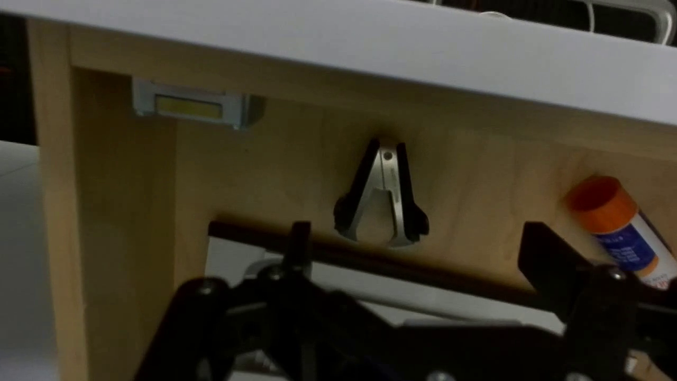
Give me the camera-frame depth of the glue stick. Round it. Depth: 0.20 meters.
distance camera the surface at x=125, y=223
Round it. The depth is 0.17 meters.
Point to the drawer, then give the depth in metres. x=275, y=174, 0.21 meters
